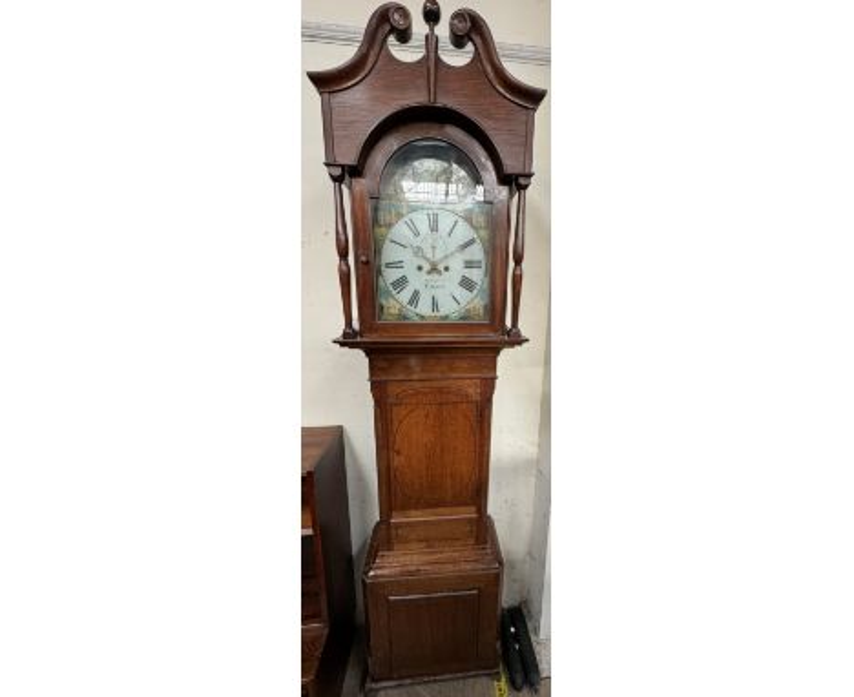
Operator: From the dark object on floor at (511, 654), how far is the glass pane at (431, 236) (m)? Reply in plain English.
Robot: roughly 1.6 metres
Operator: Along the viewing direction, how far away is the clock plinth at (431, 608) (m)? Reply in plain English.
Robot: Close to 1.4 metres.
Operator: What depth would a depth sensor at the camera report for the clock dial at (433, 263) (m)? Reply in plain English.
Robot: 1.3 metres or so.
